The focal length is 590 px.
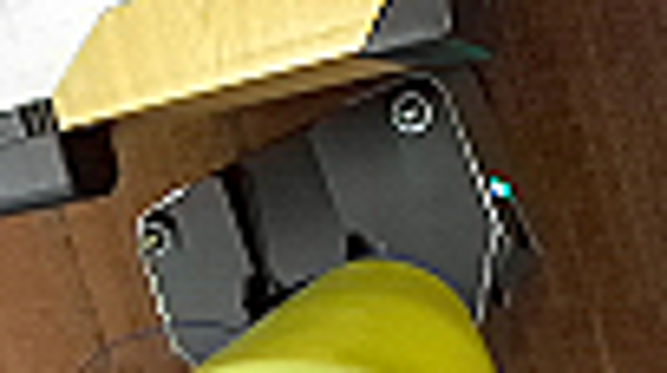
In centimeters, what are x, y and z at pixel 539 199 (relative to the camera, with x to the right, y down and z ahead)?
(37.7, 2.4, 104.6)

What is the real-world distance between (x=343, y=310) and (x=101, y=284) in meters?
1.59

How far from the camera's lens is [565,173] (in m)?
1.02

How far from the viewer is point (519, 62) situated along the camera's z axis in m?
1.02

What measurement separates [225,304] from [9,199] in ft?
1.94

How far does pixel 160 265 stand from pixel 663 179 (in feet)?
2.92

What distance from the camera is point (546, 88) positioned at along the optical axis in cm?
100.4

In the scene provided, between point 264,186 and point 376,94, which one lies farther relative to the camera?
point 264,186

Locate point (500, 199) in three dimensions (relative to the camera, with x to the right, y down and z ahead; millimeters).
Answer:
(236, 18, 815)

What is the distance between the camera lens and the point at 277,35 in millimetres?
350

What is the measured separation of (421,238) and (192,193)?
42.3cm

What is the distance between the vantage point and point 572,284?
3.431 ft

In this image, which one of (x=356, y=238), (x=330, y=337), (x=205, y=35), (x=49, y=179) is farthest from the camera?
(x=356, y=238)

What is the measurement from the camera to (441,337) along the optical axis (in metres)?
0.14

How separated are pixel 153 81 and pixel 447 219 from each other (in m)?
0.51

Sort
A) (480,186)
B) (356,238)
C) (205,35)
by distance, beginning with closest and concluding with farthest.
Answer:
(205,35), (480,186), (356,238)

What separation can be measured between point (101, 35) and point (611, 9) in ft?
2.71

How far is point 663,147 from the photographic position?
936mm

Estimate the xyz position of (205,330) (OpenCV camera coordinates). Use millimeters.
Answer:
(-218, 251, 1053)

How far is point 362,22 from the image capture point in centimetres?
32.1

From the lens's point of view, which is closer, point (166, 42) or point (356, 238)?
point (166, 42)

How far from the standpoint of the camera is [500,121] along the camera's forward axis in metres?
1.05

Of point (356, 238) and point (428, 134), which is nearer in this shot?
point (428, 134)
